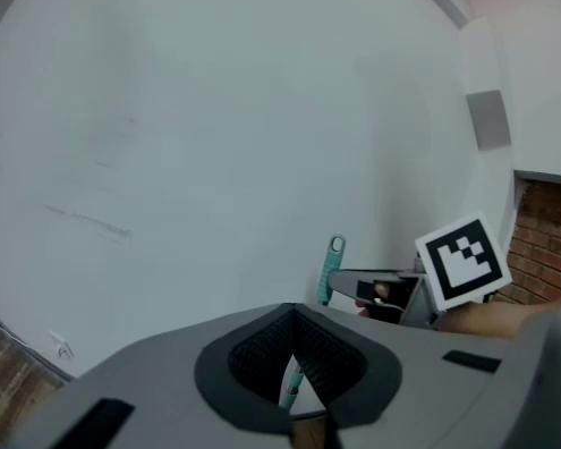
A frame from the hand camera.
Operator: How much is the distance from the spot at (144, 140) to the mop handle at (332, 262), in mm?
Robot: The distance is about 373 mm.
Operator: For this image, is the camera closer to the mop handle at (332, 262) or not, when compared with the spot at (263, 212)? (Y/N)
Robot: Y
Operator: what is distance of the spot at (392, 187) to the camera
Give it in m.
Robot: I'd say 0.35 m.
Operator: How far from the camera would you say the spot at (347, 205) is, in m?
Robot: 0.34 m from the camera.
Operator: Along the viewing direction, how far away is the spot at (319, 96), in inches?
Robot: It's 11 in away.
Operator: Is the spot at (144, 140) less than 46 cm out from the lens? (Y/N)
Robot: Y
